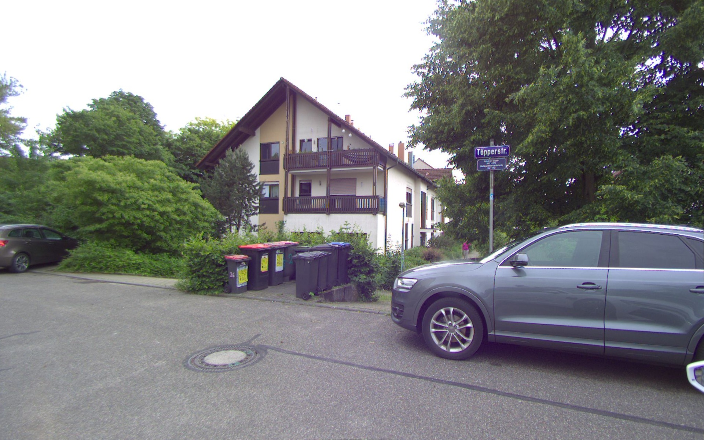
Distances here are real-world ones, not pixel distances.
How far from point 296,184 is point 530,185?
1856 centimetres

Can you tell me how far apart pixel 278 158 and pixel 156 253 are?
43.2 ft

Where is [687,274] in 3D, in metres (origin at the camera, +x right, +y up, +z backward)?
(3.18, -0.48, -3.45)

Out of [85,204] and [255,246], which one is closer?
[255,246]

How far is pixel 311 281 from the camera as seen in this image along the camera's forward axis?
7854 millimetres

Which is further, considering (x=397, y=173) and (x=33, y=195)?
(x=397, y=173)

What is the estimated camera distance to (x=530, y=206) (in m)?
8.91

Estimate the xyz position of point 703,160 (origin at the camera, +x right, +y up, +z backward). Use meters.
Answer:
(6.21, 1.07, -6.43)

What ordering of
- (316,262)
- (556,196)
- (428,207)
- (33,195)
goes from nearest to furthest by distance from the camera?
1. (316,262)
2. (556,196)
3. (33,195)
4. (428,207)

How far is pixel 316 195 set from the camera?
23.2 metres

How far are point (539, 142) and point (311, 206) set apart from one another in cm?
1781

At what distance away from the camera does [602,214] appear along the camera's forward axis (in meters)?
6.91

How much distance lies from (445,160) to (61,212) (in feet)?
53.7

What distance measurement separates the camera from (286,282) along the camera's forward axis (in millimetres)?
9359

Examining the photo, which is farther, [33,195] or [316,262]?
[33,195]

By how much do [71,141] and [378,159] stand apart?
74.0ft

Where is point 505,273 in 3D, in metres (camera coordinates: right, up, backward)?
(1.65, -0.54, -3.95)

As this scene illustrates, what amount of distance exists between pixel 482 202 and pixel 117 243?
44.4 ft

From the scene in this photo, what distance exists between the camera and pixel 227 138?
26393 millimetres

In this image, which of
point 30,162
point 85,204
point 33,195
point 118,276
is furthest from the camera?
point 30,162

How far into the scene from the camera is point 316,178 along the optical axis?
24.8 m

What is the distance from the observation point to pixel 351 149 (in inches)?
878

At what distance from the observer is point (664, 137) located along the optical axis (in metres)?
8.13
